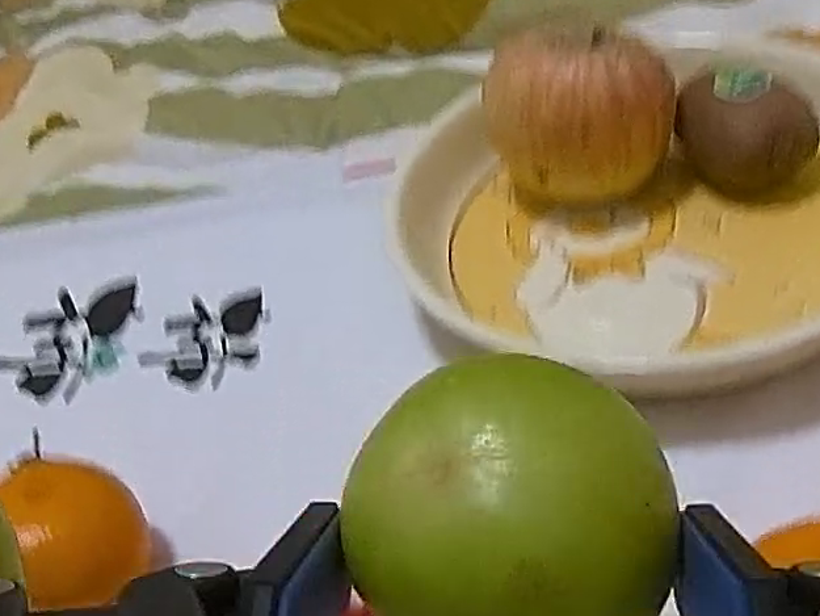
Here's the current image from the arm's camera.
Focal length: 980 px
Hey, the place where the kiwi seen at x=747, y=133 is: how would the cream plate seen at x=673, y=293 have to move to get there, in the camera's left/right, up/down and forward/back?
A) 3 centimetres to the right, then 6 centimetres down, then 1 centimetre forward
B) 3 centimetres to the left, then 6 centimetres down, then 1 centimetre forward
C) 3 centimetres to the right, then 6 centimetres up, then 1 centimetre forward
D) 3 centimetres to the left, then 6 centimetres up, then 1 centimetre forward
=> C
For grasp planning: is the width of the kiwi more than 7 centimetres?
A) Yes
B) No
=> B
